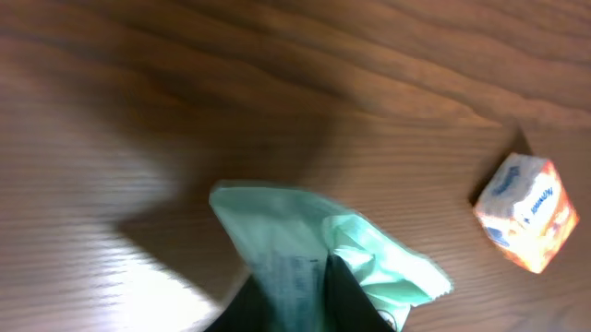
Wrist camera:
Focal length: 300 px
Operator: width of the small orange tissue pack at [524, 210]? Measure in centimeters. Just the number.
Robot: 7
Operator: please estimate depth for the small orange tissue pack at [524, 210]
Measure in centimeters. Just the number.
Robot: 18
